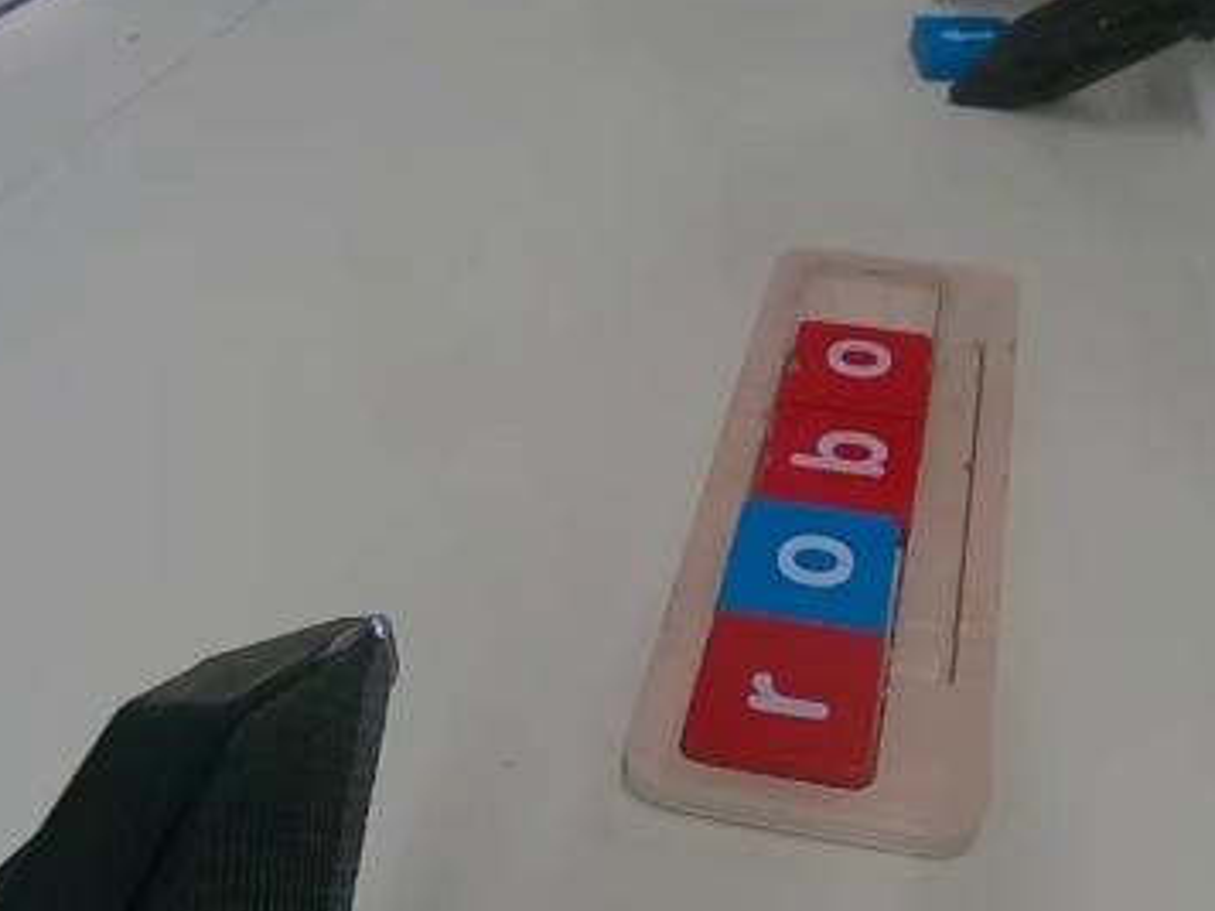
The physical width of the red block at [790, 697] comes out to 1.1 inches.
The photo places the blue block at [813, 564] at a depth of 8.7 inches.
The real-world width of the blue block at [813, 564] is close to 1.1 inches.
The depth of the red block at [790, 697] is 8.0 inches.
The straight-line distance between the blue block at [813, 564] and the red block at [790, 697] is 1.1 inches.
